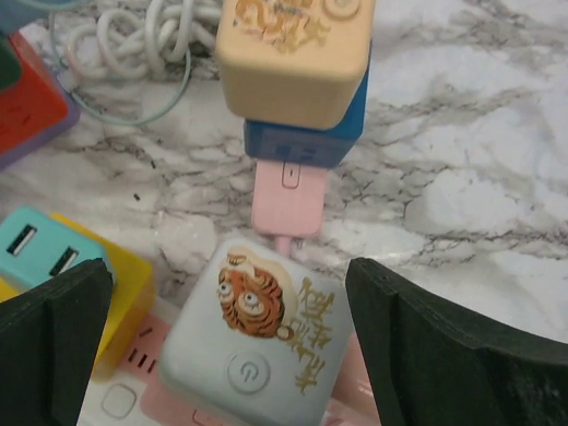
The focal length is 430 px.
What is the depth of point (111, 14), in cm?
27.6
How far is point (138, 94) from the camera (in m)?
0.302
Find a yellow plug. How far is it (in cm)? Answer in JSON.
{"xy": [134, 292], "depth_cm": 19.9}
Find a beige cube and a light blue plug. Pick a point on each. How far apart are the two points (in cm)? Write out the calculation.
Beige cube: pixel (297, 19), depth ≈ 15.6 cm
Light blue plug: pixel (32, 248), depth ≈ 15.5 cm
Difference across the image ≈ 12.8 cm
Depth difference = 15.6 - 15.5 = 0.1 cm
Straight-line distance = sqrt(difference across the image^2 + depth difference^2) = sqrt(12.8^2 + 0.1^2) = 12.8 cm
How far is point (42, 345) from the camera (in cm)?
10.1
